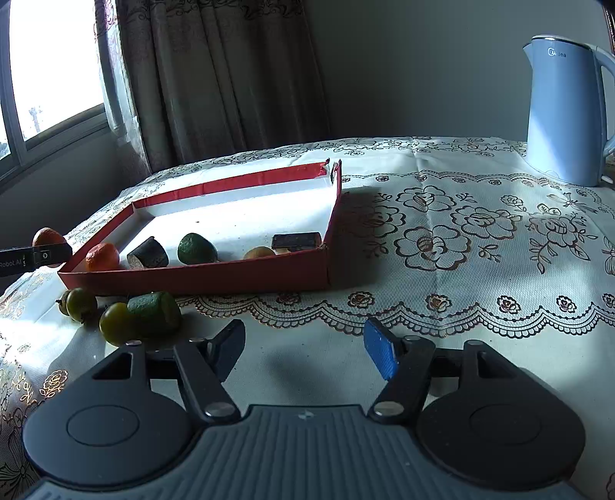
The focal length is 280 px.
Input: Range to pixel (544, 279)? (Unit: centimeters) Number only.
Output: 16.3
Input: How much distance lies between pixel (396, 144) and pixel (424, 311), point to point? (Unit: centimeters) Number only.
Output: 43.4
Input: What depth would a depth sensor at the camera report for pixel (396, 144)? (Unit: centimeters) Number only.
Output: 50.9
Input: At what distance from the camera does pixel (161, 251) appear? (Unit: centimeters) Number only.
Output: 25.0
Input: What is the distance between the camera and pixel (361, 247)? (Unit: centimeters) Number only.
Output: 24.1
